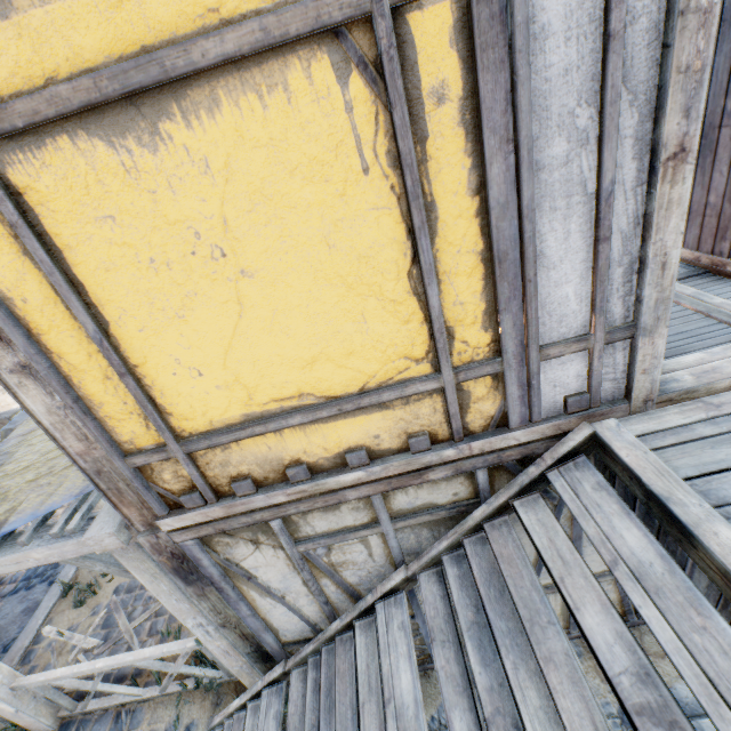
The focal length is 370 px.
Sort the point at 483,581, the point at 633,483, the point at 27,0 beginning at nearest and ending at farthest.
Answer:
the point at 27,0
the point at 633,483
the point at 483,581

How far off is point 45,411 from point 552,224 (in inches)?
120

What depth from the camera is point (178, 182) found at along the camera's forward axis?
5.43 feet

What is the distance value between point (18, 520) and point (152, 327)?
8.15 ft

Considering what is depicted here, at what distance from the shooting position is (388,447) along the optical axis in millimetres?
2506

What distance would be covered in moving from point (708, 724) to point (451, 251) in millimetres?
4664

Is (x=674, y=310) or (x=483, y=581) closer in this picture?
(x=483, y=581)

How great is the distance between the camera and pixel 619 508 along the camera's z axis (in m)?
2.03

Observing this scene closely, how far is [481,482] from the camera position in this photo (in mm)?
2641

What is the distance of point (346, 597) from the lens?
3.29 meters

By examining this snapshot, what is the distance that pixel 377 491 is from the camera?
2.60 m

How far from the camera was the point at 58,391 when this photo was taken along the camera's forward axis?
208 centimetres

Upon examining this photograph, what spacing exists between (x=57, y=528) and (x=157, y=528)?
94 cm

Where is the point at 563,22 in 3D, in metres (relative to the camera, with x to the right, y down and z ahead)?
(0.80, -1.39, 1.48)

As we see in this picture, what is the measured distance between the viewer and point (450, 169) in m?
1.71

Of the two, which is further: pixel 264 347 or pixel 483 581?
pixel 483 581

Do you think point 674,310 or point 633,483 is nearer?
point 633,483

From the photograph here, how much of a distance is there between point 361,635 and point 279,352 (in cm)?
254

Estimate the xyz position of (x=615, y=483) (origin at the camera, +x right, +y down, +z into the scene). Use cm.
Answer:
(161, 76, 235)

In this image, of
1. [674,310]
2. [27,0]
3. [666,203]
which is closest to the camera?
[27,0]

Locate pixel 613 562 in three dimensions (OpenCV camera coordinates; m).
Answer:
(1.27, 1.01, 1.87)

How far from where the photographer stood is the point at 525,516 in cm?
241

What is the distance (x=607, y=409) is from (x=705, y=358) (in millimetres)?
867
